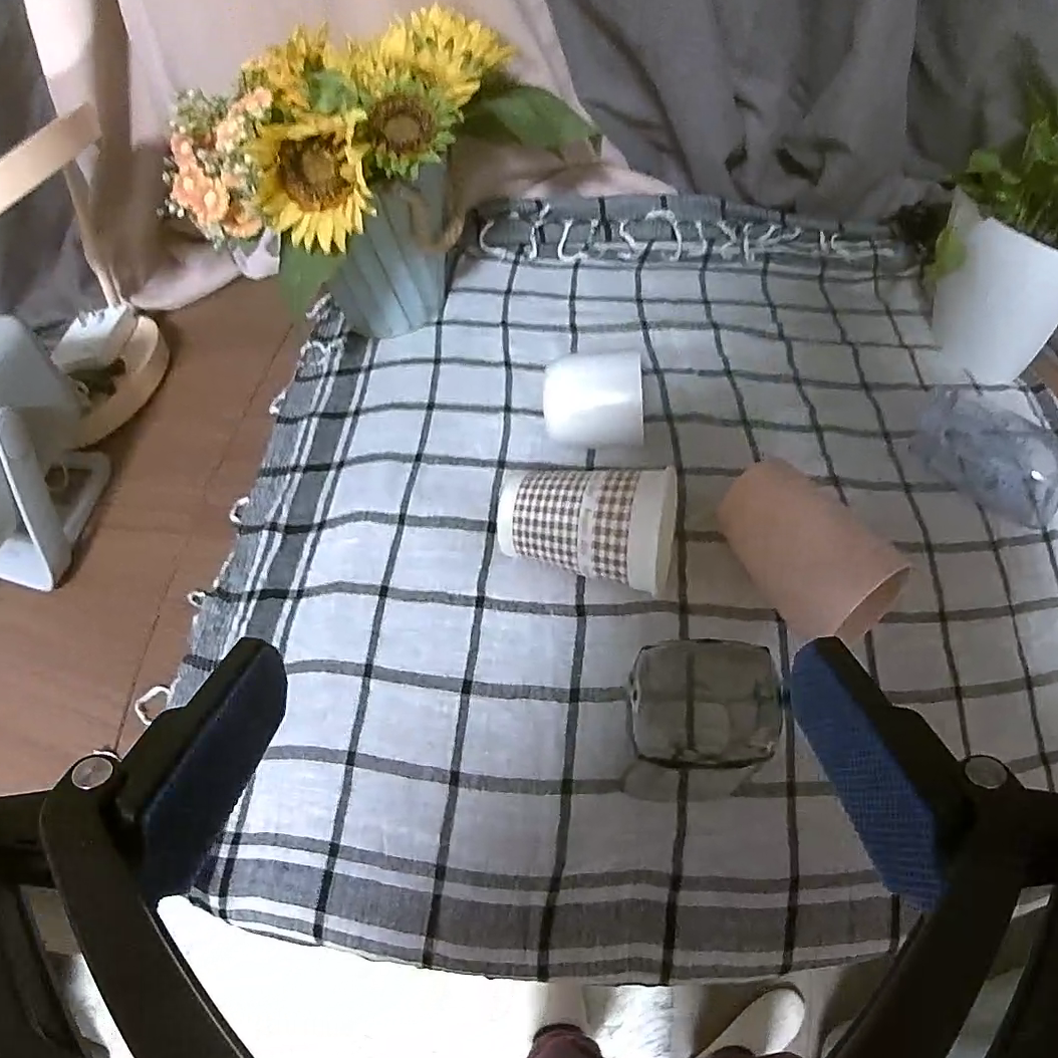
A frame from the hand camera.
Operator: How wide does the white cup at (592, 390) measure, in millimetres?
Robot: The real width of the white cup at (592, 390) is roughly 64 millimetres.
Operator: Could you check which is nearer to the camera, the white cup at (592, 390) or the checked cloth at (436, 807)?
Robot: Comparing the white cup at (592, 390) with the checked cloth at (436, 807), the nearer to the camera is the checked cloth.
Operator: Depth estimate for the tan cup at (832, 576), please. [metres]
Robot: In this image, the depth of the tan cup at (832, 576) is roughly 0.28 metres.
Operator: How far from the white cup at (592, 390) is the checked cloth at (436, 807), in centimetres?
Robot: The segment joining the checked cloth at (436, 807) and the white cup at (592, 390) has a length of 26 centimetres.
